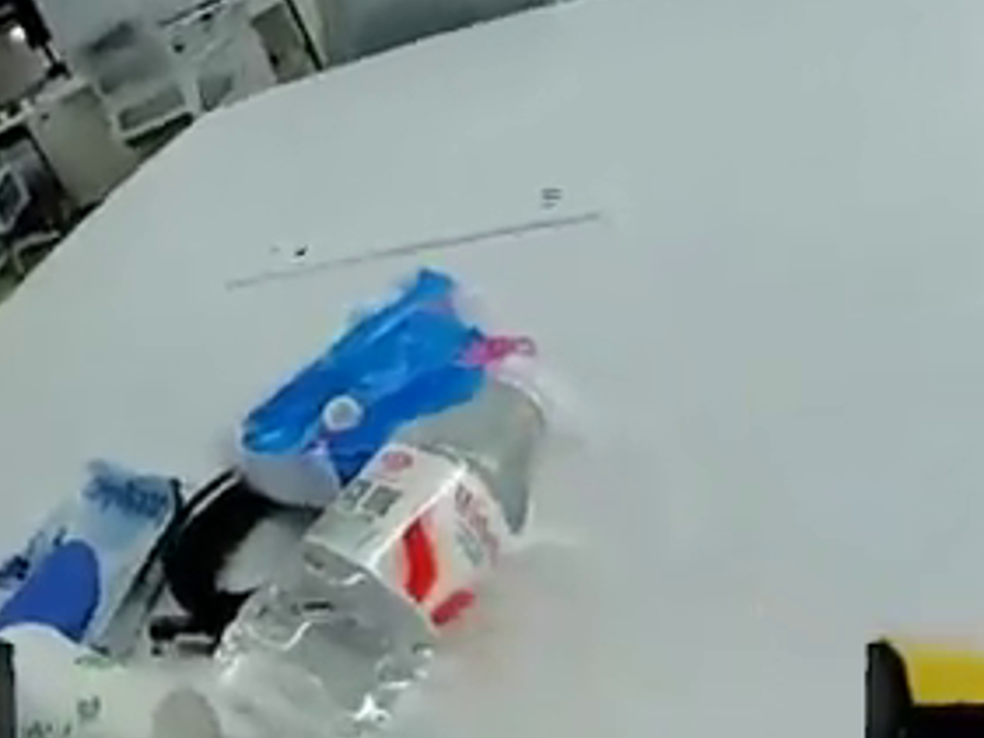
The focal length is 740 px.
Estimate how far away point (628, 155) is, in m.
0.520
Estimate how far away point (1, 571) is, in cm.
37.5
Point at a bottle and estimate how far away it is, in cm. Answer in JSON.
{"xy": [327, 648], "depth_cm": 23.1}
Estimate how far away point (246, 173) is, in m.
0.839
